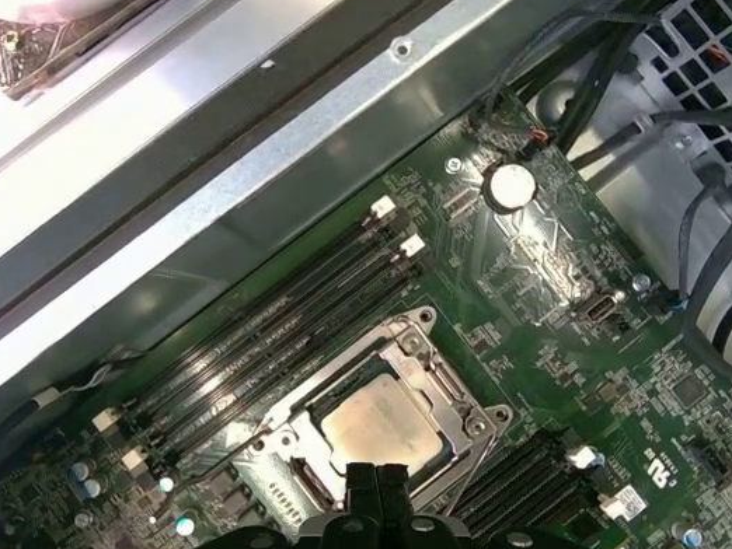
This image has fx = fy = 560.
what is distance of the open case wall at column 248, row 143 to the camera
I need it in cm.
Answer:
The open case wall at column 248, row 143 sits about 10.2 centimetres away.
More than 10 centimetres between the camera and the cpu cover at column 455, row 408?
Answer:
yes
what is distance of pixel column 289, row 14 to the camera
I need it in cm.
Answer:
The camera is 28.2 centimetres from pixel column 289, row 14.
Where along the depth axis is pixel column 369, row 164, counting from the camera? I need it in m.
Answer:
About 0.231 metres from the camera.
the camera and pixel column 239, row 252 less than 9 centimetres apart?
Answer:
no
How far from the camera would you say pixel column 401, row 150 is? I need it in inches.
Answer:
Roughly 9.7 inches.
